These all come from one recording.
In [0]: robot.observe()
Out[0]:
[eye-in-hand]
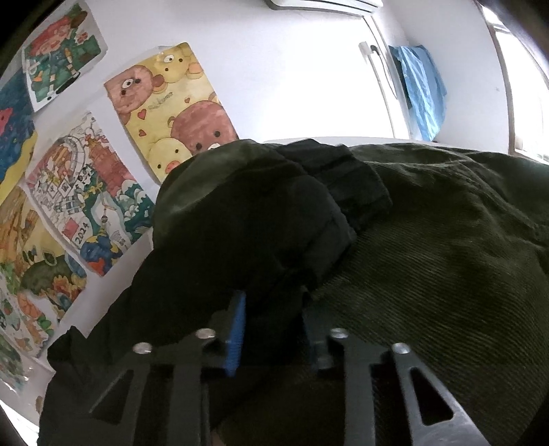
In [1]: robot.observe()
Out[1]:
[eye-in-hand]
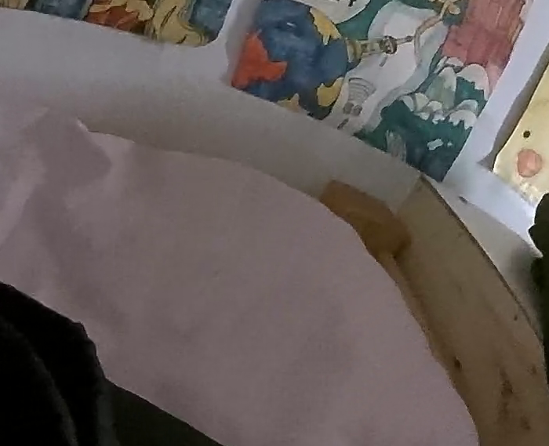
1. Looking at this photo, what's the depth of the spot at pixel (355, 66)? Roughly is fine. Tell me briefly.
Close to 48 cm.
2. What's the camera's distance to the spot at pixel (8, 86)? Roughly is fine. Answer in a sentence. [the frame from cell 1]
The spot at pixel (8, 86) sits about 42 cm away.
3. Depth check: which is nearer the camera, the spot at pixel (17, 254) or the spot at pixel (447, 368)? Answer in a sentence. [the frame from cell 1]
The spot at pixel (17, 254) is nearer the lens.
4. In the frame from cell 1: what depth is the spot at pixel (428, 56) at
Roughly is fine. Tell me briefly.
Roughly 48 cm.
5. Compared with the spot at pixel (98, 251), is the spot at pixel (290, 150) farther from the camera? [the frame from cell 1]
yep
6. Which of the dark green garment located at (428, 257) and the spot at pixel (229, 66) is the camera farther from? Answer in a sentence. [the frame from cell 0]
The spot at pixel (229, 66) lies farther out.
